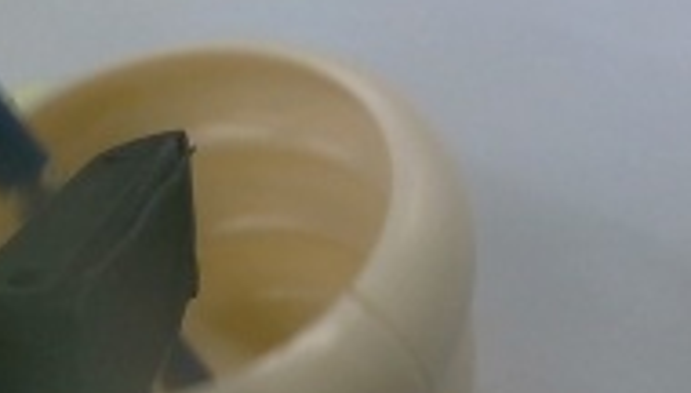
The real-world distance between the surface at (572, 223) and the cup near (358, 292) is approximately 14.4 cm.
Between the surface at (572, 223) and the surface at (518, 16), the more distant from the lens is the surface at (518, 16).
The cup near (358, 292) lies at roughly 11.7 cm from the camera.
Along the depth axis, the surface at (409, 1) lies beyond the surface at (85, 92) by 16.8 cm.
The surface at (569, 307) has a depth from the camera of 22.5 cm.
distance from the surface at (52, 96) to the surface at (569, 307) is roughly 14.7 cm
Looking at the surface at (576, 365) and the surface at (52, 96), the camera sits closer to the surface at (52, 96).
